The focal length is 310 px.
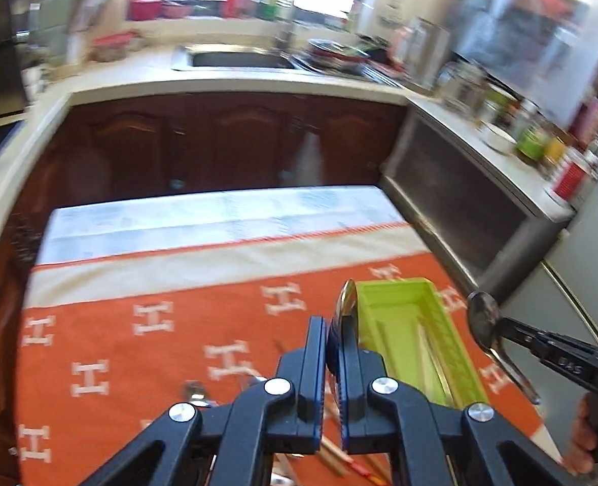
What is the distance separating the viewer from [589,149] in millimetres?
560

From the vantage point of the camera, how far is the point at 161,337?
340mm

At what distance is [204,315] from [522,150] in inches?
40.28

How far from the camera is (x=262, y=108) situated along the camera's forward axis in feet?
2.846

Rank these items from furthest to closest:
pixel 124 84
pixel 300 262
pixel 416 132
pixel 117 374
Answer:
pixel 416 132, pixel 124 84, pixel 300 262, pixel 117 374

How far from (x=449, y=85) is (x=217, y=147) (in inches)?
33.82

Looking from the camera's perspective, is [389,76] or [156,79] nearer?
[156,79]

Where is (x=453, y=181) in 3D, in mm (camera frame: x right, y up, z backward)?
(478, 193, -875)

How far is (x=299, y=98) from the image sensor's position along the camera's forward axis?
2.888 feet

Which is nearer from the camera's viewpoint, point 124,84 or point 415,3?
point 124,84

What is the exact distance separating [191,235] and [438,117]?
0.833m

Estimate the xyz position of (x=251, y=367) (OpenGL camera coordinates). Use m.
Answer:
(-0.057, -0.142, -0.338)

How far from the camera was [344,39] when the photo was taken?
1270 mm

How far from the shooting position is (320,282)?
1.471 feet

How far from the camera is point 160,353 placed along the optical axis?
326 mm

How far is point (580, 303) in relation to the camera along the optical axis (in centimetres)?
51.3

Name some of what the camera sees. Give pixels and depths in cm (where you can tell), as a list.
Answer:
- tray (448, 342): 36.7 cm
- orange cloth (138, 362): 31.0 cm
- sink (240, 58): 98.8 cm
- metal spoon (347, 304)

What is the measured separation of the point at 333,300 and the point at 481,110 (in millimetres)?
945
